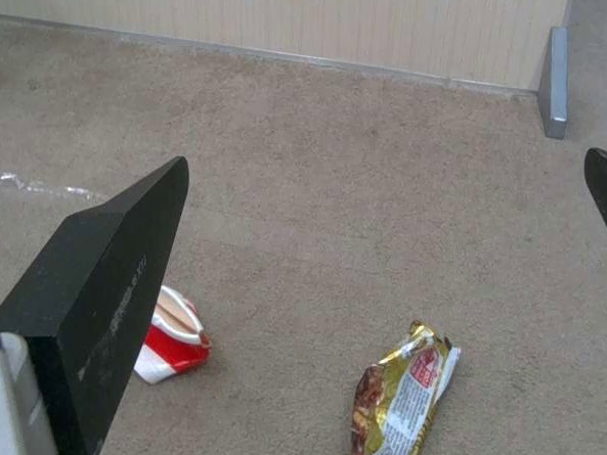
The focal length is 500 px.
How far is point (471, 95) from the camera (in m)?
0.994
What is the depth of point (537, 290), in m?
0.628
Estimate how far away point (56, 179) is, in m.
0.708
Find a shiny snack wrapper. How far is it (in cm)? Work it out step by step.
Pixel: (400, 408)
Edges: (354, 395), (430, 428)
Apparent span = sqrt((430 - 354)^2 + (428 - 395)^2) = 83 px
Real span: about 7.6 cm
Distance = focal length * real span / apparent span = 500 * 7.6 / 83 = 45.8 cm
